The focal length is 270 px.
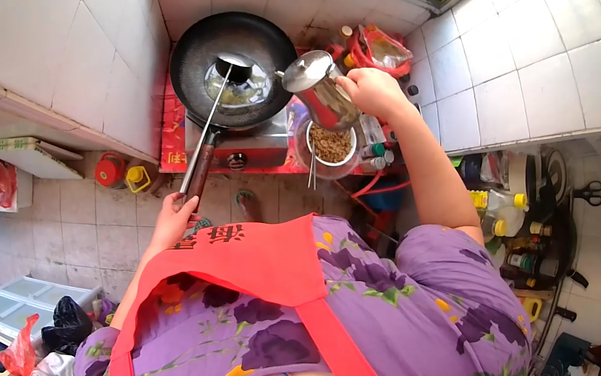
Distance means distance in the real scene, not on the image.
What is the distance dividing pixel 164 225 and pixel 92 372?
12.72 inches

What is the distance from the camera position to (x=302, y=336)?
0.192 meters

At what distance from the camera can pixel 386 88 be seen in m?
0.373

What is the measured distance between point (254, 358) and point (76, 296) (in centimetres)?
130.3

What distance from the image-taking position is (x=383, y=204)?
1448mm

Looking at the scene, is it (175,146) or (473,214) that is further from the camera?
(175,146)

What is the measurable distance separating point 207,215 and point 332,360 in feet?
4.105

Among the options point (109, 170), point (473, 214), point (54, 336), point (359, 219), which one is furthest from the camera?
point (359, 219)

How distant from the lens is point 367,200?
140.3 centimetres

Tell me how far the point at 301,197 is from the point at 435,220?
112.3 cm

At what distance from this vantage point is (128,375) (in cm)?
15.7

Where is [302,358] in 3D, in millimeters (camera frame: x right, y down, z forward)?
(6, 129, 175)

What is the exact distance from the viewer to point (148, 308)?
0.718 feet

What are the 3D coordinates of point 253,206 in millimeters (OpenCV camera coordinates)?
(-238, 95, 1351)

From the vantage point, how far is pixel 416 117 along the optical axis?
1.185ft

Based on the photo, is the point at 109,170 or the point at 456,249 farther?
the point at 109,170

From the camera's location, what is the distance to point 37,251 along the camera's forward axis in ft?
3.292

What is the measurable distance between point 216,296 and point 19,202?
170.8cm

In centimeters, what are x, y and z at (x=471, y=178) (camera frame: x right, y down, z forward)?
(47.7, -2.1, 63.6)

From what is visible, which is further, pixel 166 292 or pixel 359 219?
pixel 359 219

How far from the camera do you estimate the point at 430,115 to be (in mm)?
733

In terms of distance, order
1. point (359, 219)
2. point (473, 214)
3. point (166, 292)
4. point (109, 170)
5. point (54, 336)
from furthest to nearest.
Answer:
1. point (359, 219)
2. point (109, 170)
3. point (54, 336)
4. point (473, 214)
5. point (166, 292)

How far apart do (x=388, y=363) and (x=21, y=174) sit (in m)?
1.879
